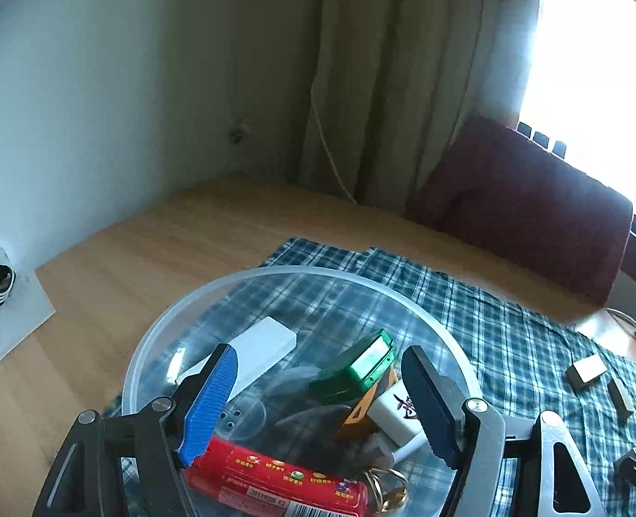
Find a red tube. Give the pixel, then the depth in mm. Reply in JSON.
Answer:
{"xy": [281, 489], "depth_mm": 97}

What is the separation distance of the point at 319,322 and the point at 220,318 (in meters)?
0.088

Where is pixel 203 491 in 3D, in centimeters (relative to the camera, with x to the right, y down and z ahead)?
(-5.7, 11.5, 9.4)

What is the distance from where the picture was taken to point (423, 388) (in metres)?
0.087

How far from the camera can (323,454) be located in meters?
0.141

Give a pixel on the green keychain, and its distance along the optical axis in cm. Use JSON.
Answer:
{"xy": [353, 368], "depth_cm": 14.8}

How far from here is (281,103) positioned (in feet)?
1.968

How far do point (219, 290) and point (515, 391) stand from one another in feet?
0.923

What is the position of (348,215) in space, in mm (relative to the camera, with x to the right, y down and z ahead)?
(50, -73, 463)

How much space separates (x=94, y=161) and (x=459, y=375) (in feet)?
1.639

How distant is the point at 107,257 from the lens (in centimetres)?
27.9

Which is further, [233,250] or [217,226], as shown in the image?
[217,226]

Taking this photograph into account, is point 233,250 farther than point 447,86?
No

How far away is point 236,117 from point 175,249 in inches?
13.66

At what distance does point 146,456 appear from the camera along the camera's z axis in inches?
1.83

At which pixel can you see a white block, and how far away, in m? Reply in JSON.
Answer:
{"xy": [267, 346], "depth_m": 0.194}

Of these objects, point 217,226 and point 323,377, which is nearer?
point 323,377

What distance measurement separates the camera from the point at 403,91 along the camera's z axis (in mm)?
552

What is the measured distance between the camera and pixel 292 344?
0.207 m

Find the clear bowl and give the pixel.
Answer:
[172,330]

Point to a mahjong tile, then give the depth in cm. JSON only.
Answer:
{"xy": [396, 416], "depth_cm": 12.0}

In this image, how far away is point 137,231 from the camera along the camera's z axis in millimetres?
339
